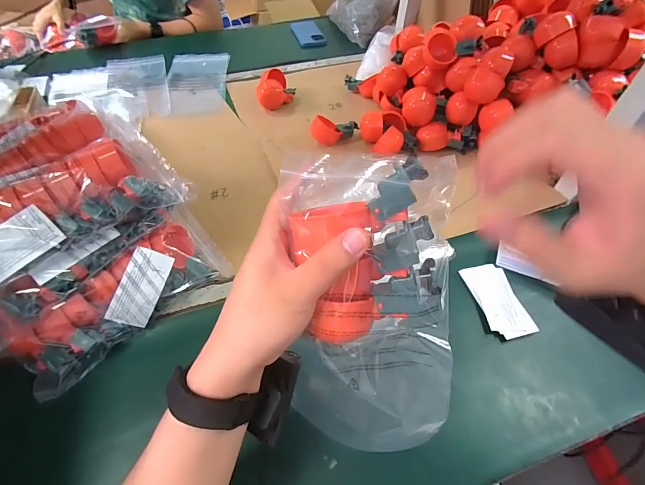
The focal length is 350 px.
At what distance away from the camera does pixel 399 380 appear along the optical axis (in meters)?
0.289

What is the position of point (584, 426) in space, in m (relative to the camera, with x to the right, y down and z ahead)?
(0.308, 0.217, 0.430)

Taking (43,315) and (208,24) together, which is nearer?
(43,315)

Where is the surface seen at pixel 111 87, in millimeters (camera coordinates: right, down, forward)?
(-517, -379, 830)

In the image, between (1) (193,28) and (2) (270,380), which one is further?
(1) (193,28)

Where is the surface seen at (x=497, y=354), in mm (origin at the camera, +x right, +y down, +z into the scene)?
(231, 148, 478)

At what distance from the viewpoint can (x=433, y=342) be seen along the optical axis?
275 millimetres

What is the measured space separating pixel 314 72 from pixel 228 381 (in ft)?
2.901

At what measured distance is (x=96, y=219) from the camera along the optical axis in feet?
1.335

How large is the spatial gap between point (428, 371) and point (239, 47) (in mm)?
1087

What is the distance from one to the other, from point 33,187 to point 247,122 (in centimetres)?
48.4

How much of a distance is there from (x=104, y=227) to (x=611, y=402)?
0.659 metres

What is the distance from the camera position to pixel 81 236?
39.9cm

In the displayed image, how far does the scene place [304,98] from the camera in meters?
0.858

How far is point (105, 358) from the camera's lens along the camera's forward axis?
43.4 centimetres

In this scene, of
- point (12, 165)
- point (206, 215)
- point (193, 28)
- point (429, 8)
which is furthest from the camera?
point (193, 28)

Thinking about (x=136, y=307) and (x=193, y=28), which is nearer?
(x=136, y=307)

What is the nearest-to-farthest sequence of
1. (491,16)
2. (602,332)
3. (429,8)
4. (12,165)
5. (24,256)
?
(602,332) → (24,256) → (12,165) → (491,16) → (429,8)

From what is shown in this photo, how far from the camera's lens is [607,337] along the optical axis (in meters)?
0.249

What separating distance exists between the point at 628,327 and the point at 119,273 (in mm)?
494

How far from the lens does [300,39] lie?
1.042m

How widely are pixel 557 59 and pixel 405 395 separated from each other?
66.3 centimetres

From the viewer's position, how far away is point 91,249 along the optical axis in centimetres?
40.8
